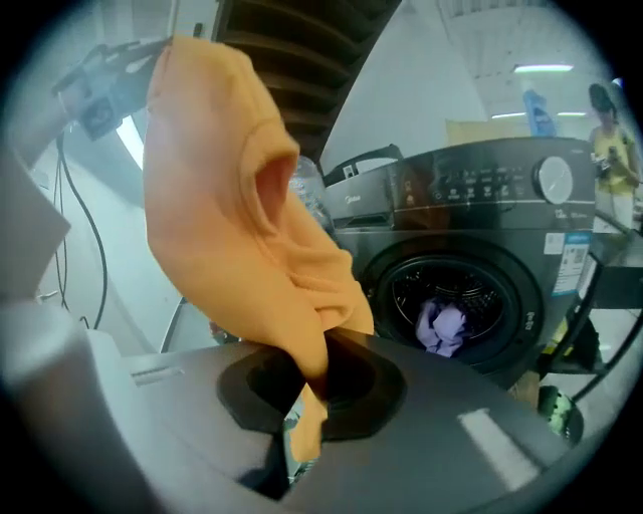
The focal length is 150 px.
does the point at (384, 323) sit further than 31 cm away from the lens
Yep
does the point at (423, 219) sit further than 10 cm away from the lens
Yep
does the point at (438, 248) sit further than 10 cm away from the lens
Yep
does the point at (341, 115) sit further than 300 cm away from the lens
Nope
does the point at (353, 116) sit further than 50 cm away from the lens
Yep
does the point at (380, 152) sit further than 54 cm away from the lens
Yep
